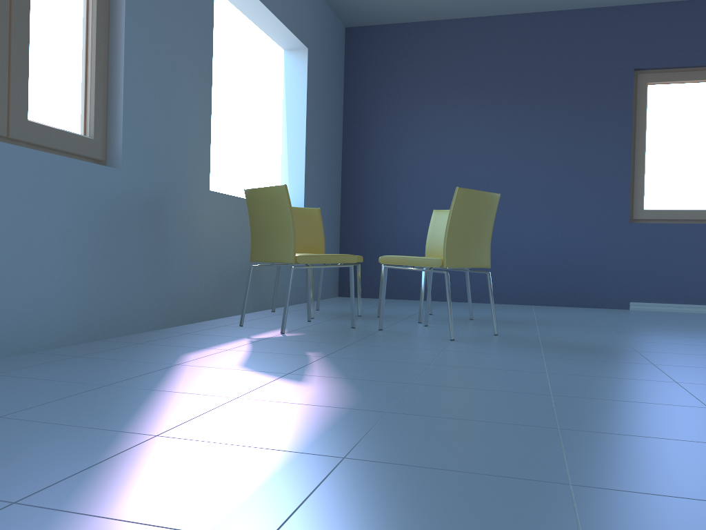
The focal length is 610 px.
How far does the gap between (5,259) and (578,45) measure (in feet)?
15.4

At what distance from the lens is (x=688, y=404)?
162cm

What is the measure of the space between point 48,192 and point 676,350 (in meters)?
2.61

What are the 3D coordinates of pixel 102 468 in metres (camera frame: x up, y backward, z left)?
(-0.34, -1.02, 0.42)

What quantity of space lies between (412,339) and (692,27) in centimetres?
393

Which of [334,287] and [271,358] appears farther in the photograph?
[334,287]

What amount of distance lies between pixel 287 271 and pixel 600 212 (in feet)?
8.69

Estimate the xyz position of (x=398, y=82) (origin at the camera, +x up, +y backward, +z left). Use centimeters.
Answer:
(165, -554, -42)

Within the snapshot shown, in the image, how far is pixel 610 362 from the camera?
228cm

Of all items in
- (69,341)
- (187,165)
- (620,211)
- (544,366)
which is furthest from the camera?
(620,211)

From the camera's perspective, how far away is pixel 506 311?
452cm

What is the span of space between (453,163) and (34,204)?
389 centimetres

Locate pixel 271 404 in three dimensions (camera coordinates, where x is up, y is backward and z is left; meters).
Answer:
(-0.34, -1.50, 0.20)

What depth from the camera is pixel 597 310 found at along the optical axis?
4892 mm

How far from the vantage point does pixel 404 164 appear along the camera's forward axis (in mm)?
5524

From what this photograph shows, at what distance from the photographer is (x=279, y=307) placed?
4.33m

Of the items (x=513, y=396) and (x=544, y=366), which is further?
(x=544, y=366)

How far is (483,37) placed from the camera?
5332mm

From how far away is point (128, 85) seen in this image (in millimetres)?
2628

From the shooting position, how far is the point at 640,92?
503cm

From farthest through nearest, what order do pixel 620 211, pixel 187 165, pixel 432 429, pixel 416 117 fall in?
pixel 416 117 > pixel 620 211 > pixel 187 165 > pixel 432 429

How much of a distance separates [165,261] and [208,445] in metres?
1.92
